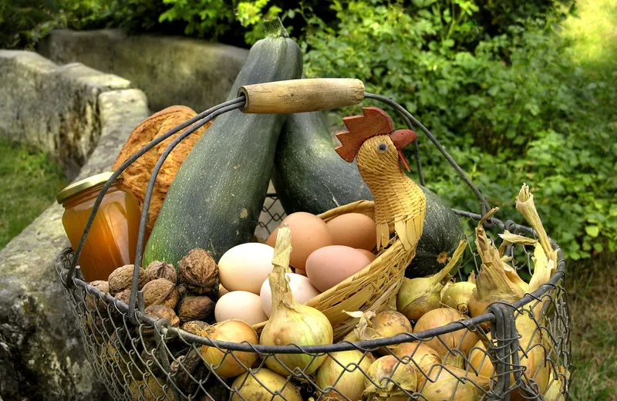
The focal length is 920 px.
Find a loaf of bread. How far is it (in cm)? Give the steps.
Pixel: (153, 155)
Edges: (146, 237), (176, 106)
Apparent span = √((176 − 146)² + (237 − 106)²) = 134 px
Physical span ≈ 16.1 cm
Distance from the camera = focal length × physical span / apparent span = 920 × 16.1 / 134 = 110.5 cm
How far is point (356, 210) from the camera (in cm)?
94.7
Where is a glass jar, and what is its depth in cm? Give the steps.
Pixel: (104, 226)
Edges: (92, 176), (106, 279)
Apparent span = √((106 − 92)² + (279 − 176)²) = 104 px
Physical span ≈ 10.7 cm
Distance from the camera = focal length × physical span / apparent span = 920 × 10.7 / 104 = 94.7 cm
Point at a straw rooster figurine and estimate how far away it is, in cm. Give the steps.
Pixel: (385, 175)
Edges: (363, 107), (414, 252)
Apparent span = √((414 − 363)² + (252 − 107)²) = 154 px
Physical span ≈ 14.3 cm
Distance from the camera = focal length × physical span / apparent span = 920 × 14.3 / 154 = 85.4 cm
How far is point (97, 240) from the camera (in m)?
0.945
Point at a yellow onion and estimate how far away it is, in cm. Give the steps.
Pixel: (291, 318)
Edges: (279, 229), (304, 372)
Apparent span = √((304 − 279)² + (372 − 229)²) = 145 px
Physical span ≈ 12.1 cm
Distance from the camera = focal length × physical span / apparent span = 920 × 12.1 / 145 = 76.8 cm
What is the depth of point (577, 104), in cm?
143.0
